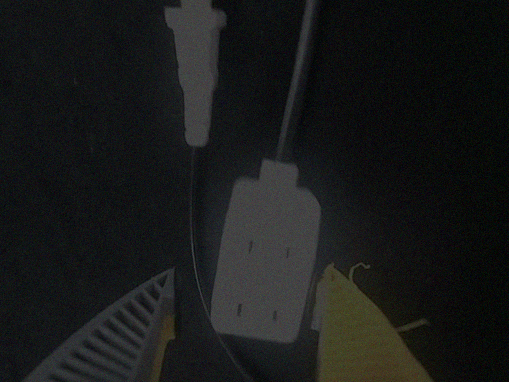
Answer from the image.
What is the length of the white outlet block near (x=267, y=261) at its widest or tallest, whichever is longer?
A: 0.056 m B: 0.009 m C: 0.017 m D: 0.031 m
A: 0.056 m
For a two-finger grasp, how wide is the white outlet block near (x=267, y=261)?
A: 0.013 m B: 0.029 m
B: 0.029 m
